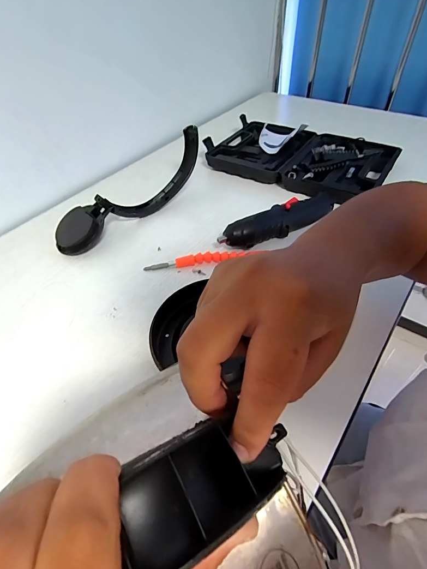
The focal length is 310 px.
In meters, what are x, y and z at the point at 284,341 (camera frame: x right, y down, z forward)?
(0.028, 0.022, 0.123)

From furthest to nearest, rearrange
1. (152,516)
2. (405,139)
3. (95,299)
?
(405,139) > (95,299) > (152,516)

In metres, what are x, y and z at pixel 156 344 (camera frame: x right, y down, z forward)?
(-0.068, 0.072, 0.373)

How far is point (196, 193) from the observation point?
63.4 centimetres

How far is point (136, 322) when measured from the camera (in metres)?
0.402

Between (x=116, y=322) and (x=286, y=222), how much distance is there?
290 mm

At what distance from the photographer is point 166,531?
106 millimetres

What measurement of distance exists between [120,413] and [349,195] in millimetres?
504

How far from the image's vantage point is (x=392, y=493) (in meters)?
0.251

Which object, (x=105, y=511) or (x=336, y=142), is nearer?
(x=105, y=511)

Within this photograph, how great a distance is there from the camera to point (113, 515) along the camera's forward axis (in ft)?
0.286

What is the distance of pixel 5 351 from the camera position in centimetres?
38.7

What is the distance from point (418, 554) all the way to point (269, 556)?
0.490 feet

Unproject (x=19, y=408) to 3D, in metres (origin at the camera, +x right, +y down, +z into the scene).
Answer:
(-0.209, 0.133, 0.336)

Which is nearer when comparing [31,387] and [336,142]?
[31,387]

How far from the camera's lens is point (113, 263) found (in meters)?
0.487

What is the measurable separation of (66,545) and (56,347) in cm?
34.4

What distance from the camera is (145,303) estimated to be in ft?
1.390

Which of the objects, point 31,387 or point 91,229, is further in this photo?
point 91,229

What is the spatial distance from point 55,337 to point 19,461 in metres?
0.140

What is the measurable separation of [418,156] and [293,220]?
0.678 m

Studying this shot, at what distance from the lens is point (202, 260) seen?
1.517ft

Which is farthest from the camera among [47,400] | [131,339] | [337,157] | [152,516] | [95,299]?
[337,157]
